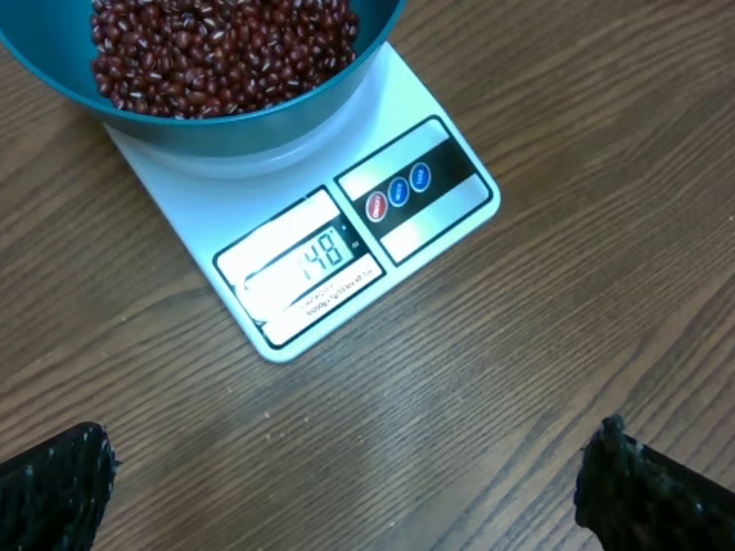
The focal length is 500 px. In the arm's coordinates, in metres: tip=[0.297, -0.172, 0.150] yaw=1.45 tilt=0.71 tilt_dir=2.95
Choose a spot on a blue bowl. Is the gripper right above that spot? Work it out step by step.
Blue bowl: pixel (42, 28)
Going straight down, the gripper lands at: (332, 424)
Error right in the image: about -0.126 m
Error up in the image: about 0.158 m
Image right, in the arm's axes = (cos(yaw), sin(yaw)) = (cos(1.45), sin(1.45)) = (0.121, 0.993)
Image up, in the arm's axes = (-sin(yaw), cos(yaw)) = (-0.993, 0.121)
Move = error right * image right + error up * image up = -0.126 * (0.121, 0.993) + 0.158 * (-0.993, 0.121) = (-0.172, -0.106) m
Goal = tip + move = (0.297, -0.172) + (-0.172, -0.106) = (0.125, -0.278) m
Length of the move = sqrt((-0.172)^2 + (-0.106)^2) = 0.202 m
Lined up (within 0.02 m)? 0.202 >= 0.02, so no
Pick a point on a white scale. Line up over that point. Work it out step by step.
White scale: pixel (314, 219)
Going straight down, the gripper lands at: (332, 424)
Error right in the image: about -0.012 m
Error up in the image: about 0.099 m
Image right, in the arm's axes = (cos(yaw), sin(yaw)) = (cos(1.45), sin(1.45)) = (0.121, 0.993)
Image up, in the arm's axes = (-sin(yaw), cos(yaw)) = (-0.993, 0.121)
Move = error right * image right + error up * image up = -0.012 * (0.121, 0.993) + 0.099 * (-0.993, 0.121) = (-0.100, 0.000) m
Goal = tip + move = (0.297, -0.172) + (-0.100, 0.000) = (0.197, -0.172) m
Length of the move = sqrt((-0.100)^2 + 0.000^2) = 0.100 m
Already lined up (within 0.02 m)? 0.100 >= 0.02, so no
